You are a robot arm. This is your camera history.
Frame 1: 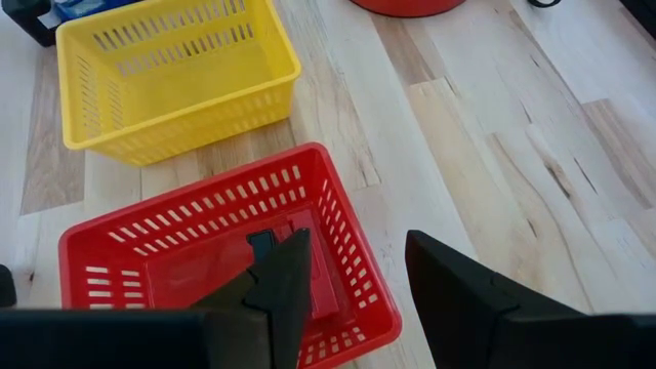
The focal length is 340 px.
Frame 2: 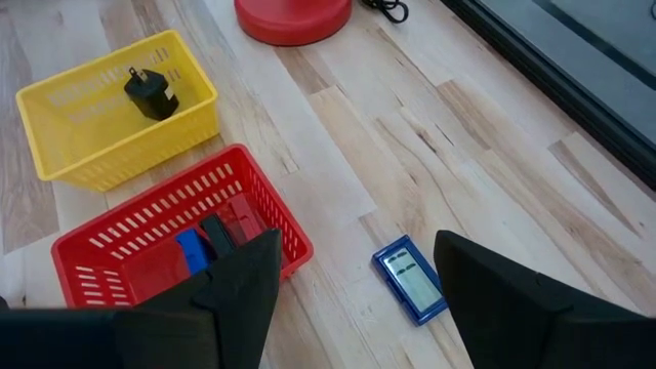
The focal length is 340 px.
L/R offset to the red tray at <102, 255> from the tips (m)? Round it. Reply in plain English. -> Close to 0.19 m to the left.
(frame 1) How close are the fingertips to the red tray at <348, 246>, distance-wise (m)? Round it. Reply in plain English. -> 0.08 m in a straight line.
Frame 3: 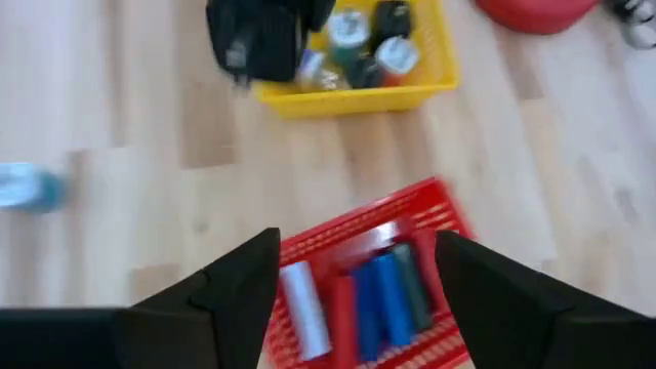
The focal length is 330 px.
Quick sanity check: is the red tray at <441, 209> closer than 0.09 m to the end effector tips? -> no
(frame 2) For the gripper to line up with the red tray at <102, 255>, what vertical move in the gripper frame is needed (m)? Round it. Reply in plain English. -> It's 0.09 m down.
